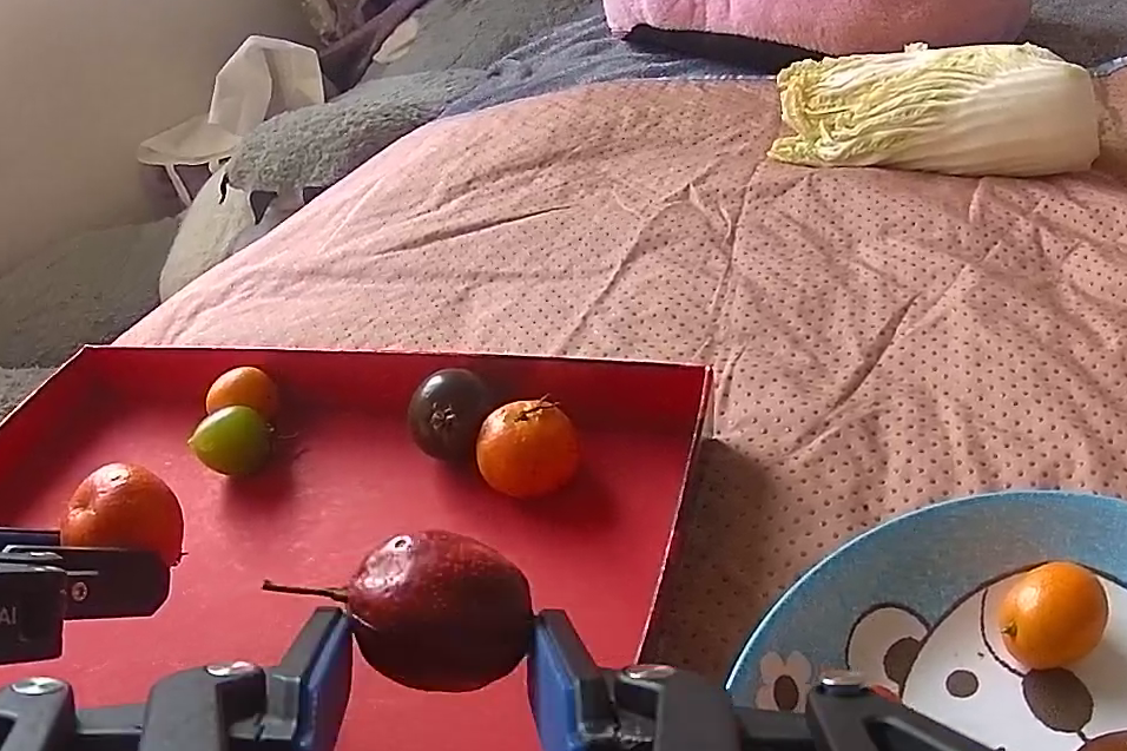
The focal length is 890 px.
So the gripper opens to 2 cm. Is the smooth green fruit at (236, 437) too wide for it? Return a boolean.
True
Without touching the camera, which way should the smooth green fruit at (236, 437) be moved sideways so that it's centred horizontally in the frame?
Right
